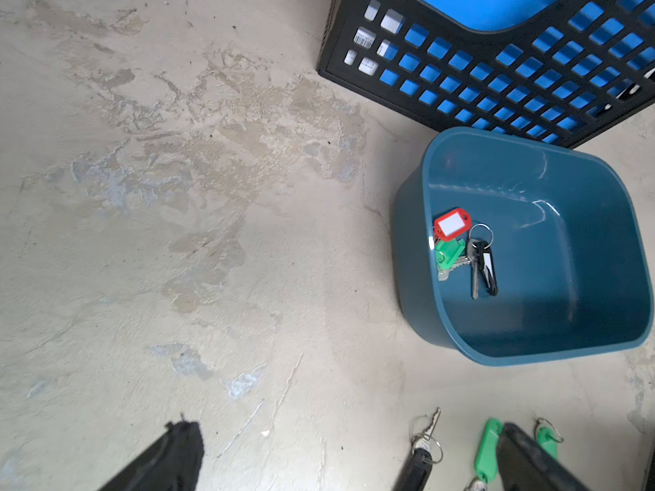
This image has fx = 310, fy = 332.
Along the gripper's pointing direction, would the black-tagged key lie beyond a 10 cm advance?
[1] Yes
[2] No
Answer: 2
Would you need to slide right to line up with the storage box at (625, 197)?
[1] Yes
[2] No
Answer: 1
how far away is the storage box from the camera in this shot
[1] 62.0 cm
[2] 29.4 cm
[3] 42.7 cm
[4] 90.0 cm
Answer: 2
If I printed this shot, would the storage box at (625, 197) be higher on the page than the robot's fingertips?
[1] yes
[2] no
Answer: 1
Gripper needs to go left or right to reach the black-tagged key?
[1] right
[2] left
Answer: 1
